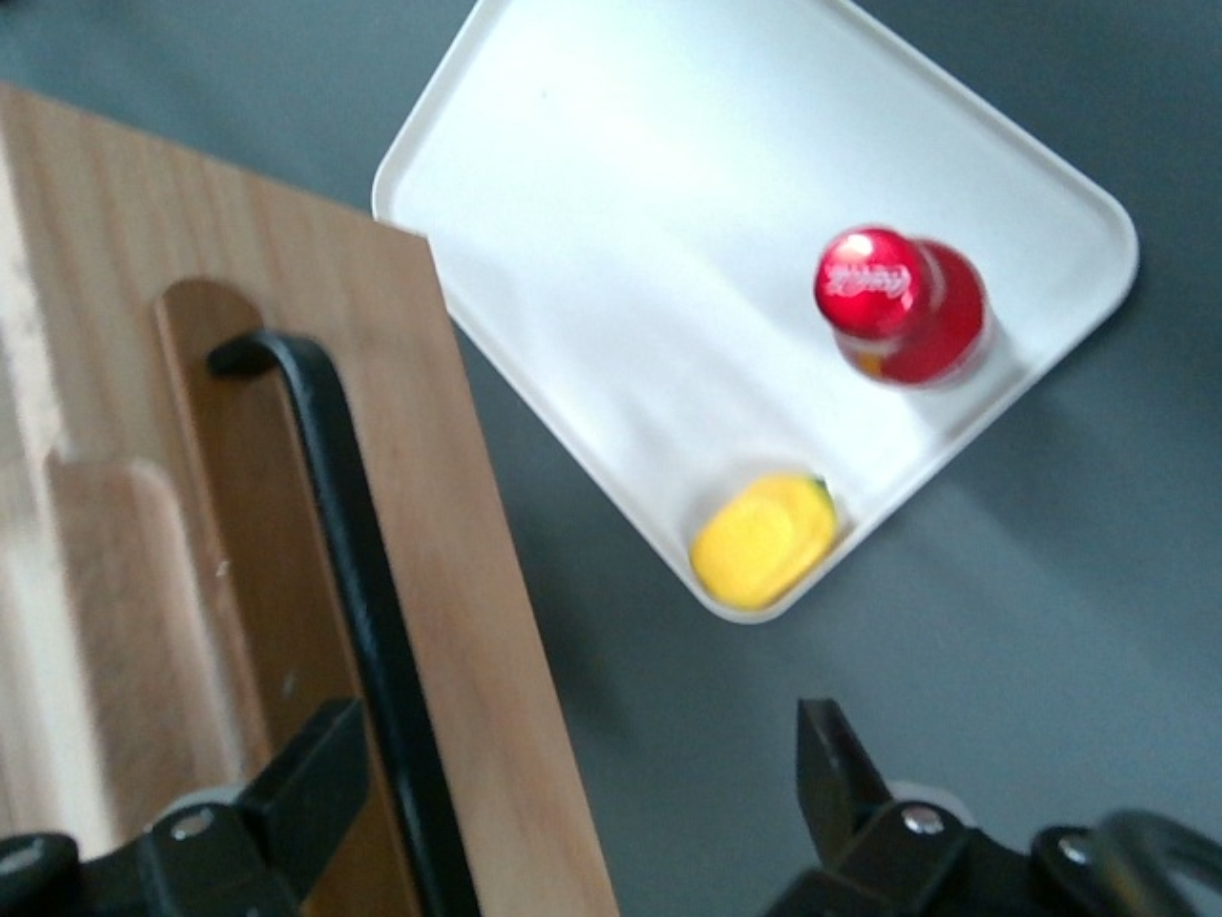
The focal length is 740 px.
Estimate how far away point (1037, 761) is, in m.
0.348
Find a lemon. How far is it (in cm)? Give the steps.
Location: (766, 539)
Edge pixels: (707, 591), (823, 486)
Span in pixels = sqrt((823 - 707)^2 + (591 - 486)^2) = 156 px
Real span ≈ 8.1 cm
Distance = focal length * real span / span in pixels = 740 * 8.1 / 156 = 38.4 cm
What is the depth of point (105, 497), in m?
0.151
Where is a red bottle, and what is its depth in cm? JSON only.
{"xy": [902, 300], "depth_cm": 20.3}
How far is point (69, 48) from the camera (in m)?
0.647
